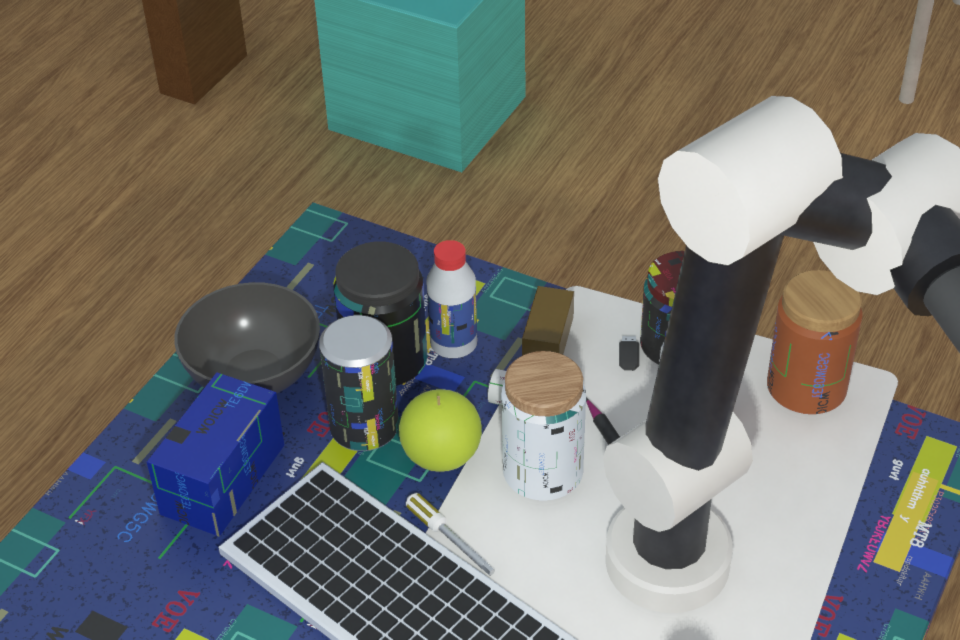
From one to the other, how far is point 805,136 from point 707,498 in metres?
0.368

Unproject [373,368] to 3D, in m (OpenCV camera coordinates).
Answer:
(-0.096, 0.044, 1.460)

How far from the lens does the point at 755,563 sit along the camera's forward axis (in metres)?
1.432

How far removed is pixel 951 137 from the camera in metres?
3.074

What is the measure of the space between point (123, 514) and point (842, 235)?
0.729 m

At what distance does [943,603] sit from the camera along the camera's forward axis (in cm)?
231.3

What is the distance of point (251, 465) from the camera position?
4.877ft

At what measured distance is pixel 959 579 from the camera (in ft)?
7.684

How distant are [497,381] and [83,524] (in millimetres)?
405

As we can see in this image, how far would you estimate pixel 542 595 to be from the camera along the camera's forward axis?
141.2 cm

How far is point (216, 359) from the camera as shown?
1.618 metres

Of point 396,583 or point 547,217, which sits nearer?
point 396,583

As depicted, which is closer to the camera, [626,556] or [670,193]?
[670,193]

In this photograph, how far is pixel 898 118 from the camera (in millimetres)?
3119

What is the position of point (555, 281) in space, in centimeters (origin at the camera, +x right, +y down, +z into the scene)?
(13.1, -6.7, 281.0)

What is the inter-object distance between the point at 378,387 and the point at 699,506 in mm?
328

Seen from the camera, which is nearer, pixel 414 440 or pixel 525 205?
pixel 414 440
